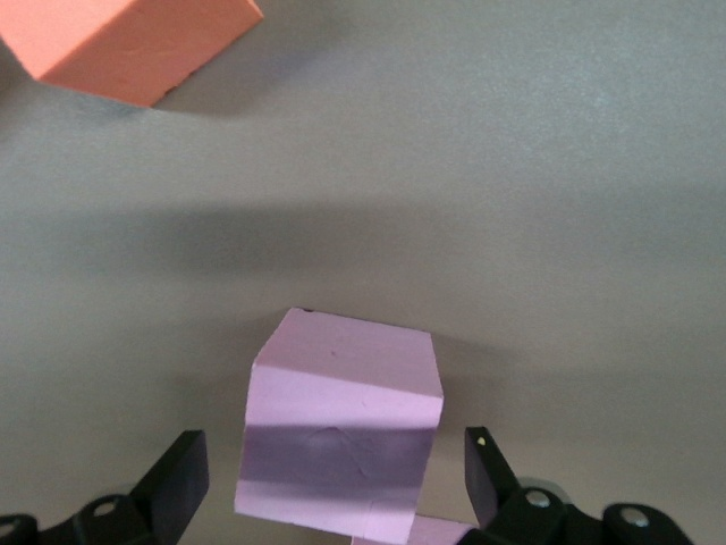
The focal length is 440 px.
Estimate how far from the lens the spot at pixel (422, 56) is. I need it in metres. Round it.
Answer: roughly 0.17 metres
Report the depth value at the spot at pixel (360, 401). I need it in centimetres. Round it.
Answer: roughly 14 centimetres
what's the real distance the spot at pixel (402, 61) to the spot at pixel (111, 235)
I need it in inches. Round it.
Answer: roughly 6 inches
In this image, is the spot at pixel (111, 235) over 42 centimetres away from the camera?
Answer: no
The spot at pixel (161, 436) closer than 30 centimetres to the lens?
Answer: yes
